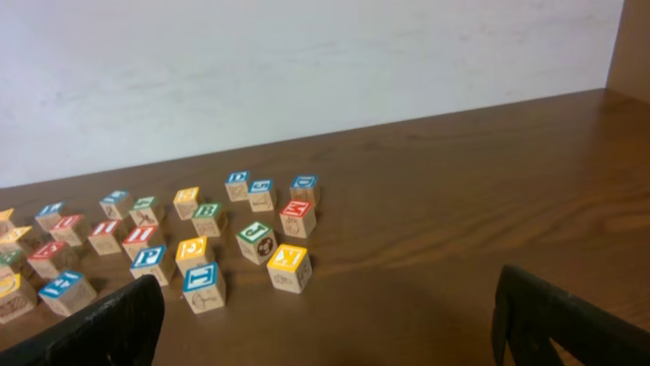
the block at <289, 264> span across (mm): 43
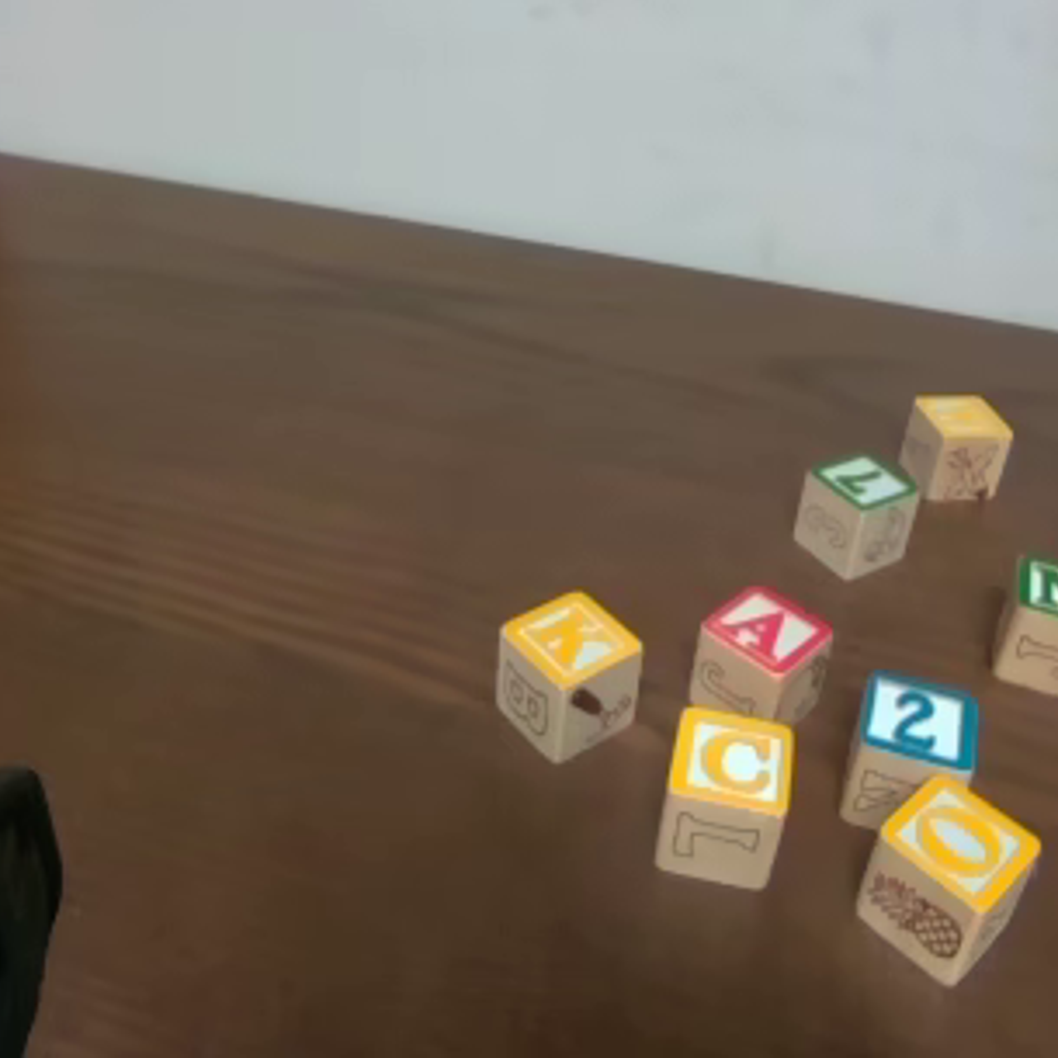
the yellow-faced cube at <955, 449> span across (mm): 41
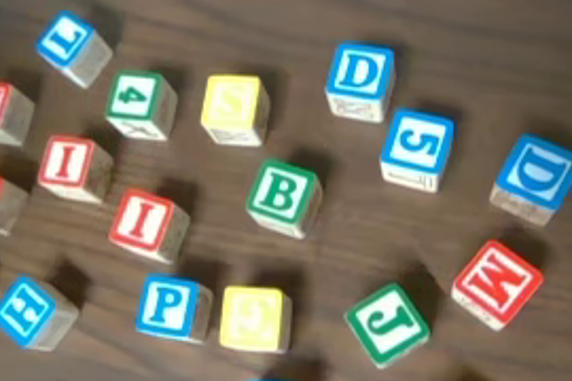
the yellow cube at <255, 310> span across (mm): 33
